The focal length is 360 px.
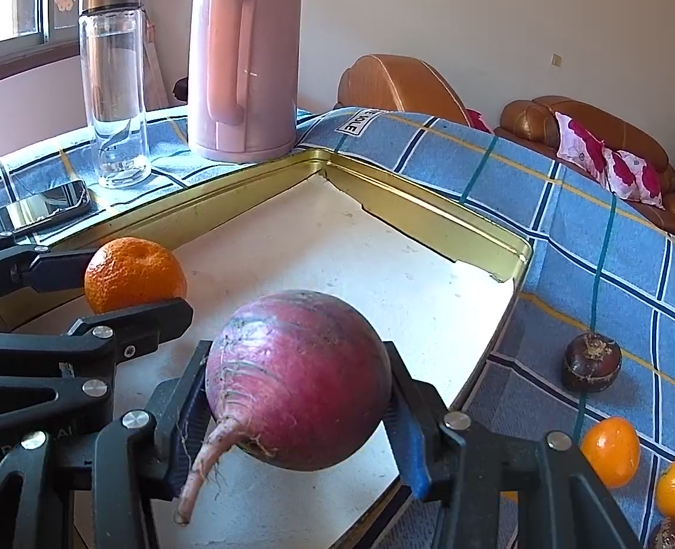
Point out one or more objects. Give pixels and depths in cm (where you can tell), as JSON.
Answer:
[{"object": "blue checked cloth", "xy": [614, 263]}, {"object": "big purple-red radish", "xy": [298, 390], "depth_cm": 7.9}]

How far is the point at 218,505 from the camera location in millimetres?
115

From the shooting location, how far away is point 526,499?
0.064 meters

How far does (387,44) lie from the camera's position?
6.648 feet

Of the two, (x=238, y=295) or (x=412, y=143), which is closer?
(x=238, y=295)

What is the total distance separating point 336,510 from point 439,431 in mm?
75

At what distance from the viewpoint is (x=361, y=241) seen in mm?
271

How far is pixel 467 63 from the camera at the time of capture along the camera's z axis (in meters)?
2.093

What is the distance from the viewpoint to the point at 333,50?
2.044 meters

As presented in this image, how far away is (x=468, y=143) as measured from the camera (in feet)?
1.209

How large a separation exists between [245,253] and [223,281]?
0.030 meters

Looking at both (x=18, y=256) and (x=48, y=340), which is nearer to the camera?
(x=48, y=340)

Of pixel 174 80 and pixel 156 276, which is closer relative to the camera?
pixel 156 276

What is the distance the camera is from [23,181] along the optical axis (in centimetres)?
27.8

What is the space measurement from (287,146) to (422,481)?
0.412 meters

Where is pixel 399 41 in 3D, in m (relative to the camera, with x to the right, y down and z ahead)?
(0.452, -1.515, 2.009)

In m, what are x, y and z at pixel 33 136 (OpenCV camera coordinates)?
(-1.247, -0.565, 1.025)

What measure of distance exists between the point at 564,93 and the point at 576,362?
2.954 meters
